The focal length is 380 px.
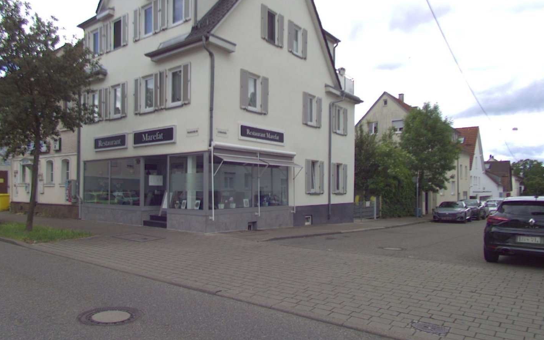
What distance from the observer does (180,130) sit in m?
13.0

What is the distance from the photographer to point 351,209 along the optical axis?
21.4 meters

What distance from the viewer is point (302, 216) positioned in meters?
17.1

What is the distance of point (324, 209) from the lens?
61.7 feet

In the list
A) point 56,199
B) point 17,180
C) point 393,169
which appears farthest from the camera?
point 393,169

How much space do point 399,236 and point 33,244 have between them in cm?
1225

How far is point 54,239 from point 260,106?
331 inches

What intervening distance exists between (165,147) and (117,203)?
6.23 metres

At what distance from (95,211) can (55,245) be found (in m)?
6.14

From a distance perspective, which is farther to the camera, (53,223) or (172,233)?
(53,223)

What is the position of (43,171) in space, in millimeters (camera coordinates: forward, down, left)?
(18916, 72, 11942)

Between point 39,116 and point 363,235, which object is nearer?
point 39,116

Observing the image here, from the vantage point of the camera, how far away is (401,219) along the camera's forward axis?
26581mm

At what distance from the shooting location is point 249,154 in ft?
45.3

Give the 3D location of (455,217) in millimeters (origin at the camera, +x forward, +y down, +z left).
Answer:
(25962, 2988, -11586)

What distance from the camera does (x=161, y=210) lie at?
561 inches

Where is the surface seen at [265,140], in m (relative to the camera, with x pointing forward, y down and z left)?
(14.91, -1.08, 0.27)

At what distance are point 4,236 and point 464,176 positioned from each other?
47077mm

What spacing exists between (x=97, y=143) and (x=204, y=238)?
7.89 metres

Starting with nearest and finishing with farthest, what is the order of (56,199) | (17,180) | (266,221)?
1. (266,221)
2. (56,199)
3. (17,180)

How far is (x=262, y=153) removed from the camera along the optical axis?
1443cm

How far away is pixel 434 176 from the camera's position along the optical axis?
106ft

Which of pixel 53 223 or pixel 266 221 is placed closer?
pixel 266 221
